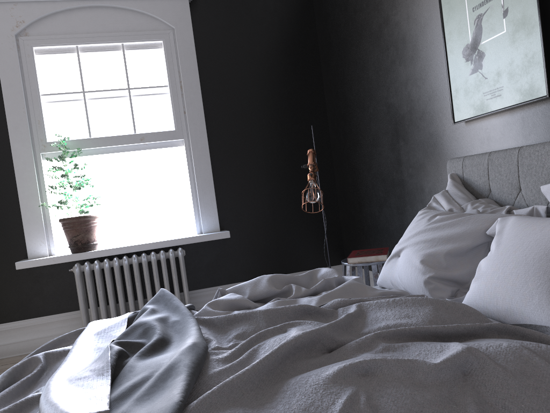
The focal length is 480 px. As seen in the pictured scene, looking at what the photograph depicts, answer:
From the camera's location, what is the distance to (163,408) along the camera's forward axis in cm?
118

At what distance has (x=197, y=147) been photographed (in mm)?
4886

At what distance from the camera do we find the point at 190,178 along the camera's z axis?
16.1 ft

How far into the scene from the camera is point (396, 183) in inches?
160

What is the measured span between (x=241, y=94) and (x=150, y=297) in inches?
91.2

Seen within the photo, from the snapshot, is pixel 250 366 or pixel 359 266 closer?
pixel 250 366

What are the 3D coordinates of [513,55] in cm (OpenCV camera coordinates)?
(128, -86, 255)

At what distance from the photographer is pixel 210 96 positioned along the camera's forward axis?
5.05 metres

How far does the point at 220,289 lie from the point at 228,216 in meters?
2.71

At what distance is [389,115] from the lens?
403 cm

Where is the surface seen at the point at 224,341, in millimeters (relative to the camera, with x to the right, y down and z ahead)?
(-206, 509, 1929)

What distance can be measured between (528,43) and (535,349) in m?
1.75

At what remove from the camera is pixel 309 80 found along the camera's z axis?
5316 millimetres

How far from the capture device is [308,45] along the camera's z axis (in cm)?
531

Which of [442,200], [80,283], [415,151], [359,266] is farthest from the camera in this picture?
[80,283]

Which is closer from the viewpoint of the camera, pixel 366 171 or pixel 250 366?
pixel 250 366

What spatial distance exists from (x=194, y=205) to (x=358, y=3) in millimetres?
2480

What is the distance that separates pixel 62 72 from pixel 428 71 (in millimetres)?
3406

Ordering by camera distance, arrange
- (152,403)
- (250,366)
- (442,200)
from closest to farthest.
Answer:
(152,403) → (250,366) → (442,200)

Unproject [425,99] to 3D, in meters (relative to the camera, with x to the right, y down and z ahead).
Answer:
(1.10, -0.85, 3.48)

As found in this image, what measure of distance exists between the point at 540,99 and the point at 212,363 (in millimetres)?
2066

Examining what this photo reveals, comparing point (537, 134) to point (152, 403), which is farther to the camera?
point (537, 134)

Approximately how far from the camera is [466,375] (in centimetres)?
133
